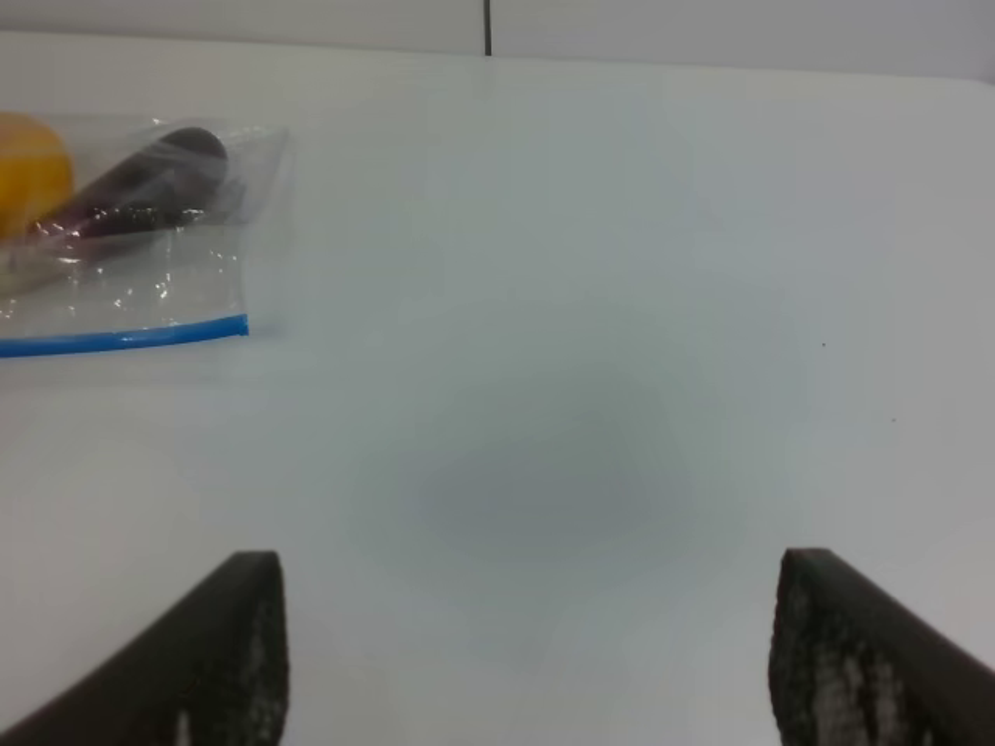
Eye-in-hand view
Prompt: If the gripper moves 500 millimetres in the direction it points, is it still short of the blue strip, or not?
Response: no

Prompt: Which way is the blue strip from the fingertips, left or right, and how far?
Response: The off-center distance of the blue strip from the gripper centerline is 130 millimetres left.

